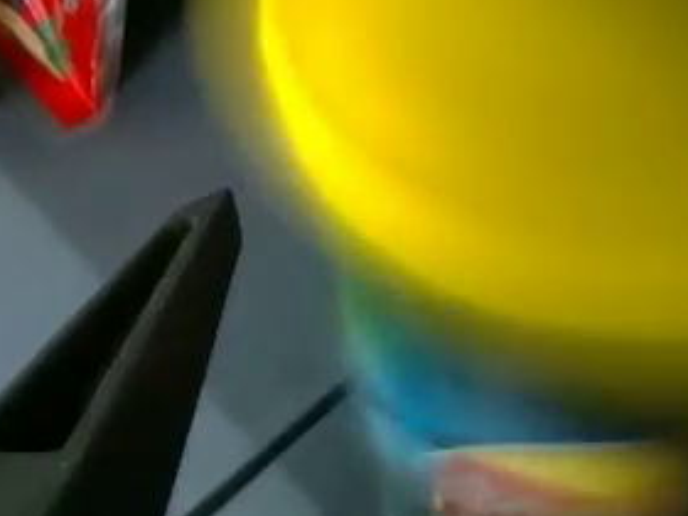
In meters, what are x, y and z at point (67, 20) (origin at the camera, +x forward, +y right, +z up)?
(0.290, -0.091, 0.080)

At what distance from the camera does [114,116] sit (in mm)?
327

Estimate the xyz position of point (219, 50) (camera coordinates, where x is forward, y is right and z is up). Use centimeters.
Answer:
(33.1, -4.8, 8.2)

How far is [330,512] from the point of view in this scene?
252 millimetres

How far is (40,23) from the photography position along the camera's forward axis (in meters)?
0.290

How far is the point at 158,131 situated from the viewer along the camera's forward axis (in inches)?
12.77

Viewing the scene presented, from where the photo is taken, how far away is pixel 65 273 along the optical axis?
306 mm

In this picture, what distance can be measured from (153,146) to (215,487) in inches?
5.24

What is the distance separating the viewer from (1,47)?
0.316m

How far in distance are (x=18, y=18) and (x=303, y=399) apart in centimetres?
16.0

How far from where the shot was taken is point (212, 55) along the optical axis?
1.092 feet

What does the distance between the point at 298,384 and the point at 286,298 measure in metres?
0.033

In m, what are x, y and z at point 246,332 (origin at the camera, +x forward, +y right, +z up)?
(0.289, -0.032, -0.026)

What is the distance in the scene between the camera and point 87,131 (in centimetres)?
32.5

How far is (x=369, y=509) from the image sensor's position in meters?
0.251
